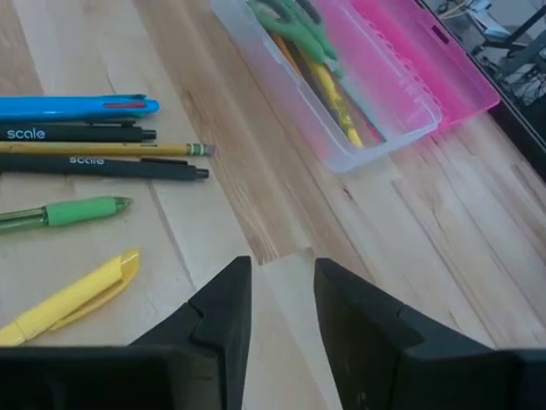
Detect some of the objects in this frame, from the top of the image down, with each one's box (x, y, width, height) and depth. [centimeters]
- green scissors: [247, 0, 130, 129]; 34.0 cm
- yellow highlighter: [300, 50, 64, 98]; 33.3 cm

